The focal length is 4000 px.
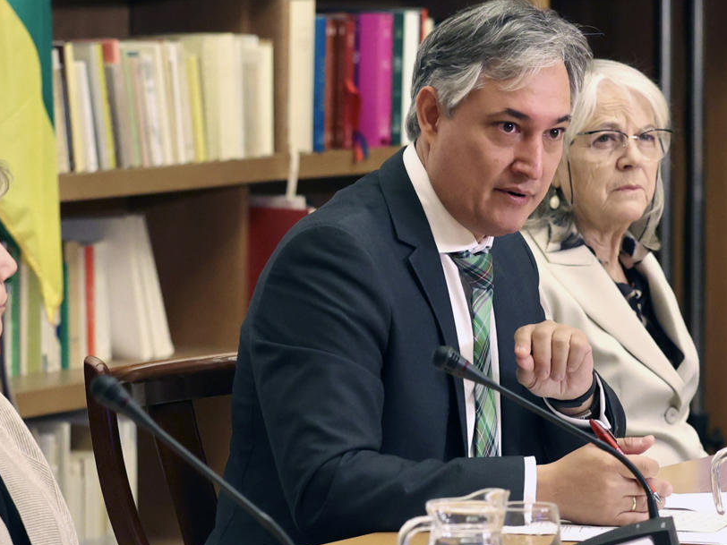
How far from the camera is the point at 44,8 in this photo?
23.0ft

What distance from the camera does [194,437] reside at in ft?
16.8

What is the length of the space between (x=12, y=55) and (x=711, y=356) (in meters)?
5.16

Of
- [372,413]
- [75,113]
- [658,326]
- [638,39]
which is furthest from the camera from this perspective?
[638,39]

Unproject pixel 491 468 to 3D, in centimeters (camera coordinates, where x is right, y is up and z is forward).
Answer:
(13, -20, 418)

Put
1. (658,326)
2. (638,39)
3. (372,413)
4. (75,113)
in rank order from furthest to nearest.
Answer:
(638,39) → (75,113) → (658,326) → (372,413)

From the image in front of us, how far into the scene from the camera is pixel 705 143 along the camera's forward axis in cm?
1086

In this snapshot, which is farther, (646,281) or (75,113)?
(75,113)

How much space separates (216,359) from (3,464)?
0.64 meters

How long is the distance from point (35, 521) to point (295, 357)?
0.39 m

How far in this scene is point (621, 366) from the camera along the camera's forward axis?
602 centimetres

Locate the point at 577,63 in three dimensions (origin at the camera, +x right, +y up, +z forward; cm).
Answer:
(27, 26, 500)

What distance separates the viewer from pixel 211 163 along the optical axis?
26.5 feet

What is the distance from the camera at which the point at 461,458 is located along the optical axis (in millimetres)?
4385

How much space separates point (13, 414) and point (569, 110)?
769mm

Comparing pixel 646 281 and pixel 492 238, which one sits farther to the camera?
pixel 646 281

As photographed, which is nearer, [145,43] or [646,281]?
[646,281]

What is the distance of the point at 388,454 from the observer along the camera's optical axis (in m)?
4.58

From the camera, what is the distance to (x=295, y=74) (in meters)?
8.34

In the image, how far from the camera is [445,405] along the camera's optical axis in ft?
15.3

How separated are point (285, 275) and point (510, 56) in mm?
431

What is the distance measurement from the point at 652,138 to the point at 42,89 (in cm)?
126

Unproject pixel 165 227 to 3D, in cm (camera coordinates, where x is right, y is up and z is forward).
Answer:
(-42, 10, 857)
